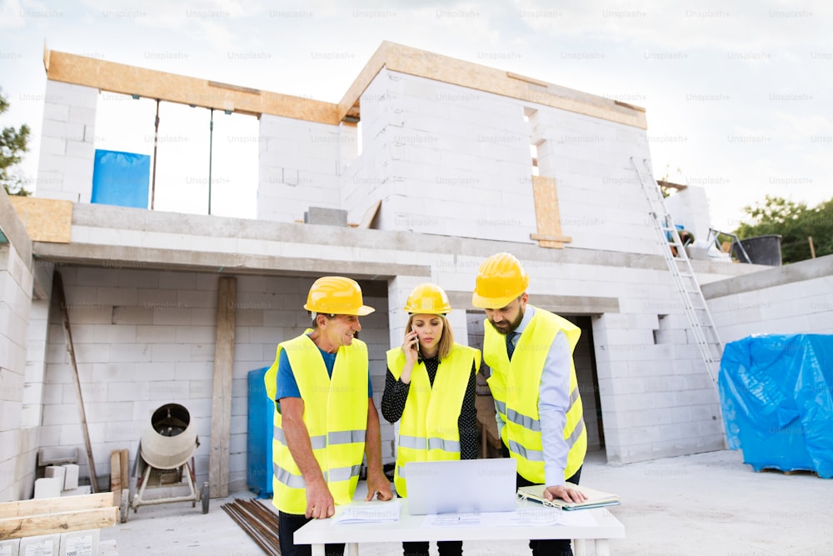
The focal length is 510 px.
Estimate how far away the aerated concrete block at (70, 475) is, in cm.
566.8
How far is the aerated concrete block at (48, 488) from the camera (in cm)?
521.9
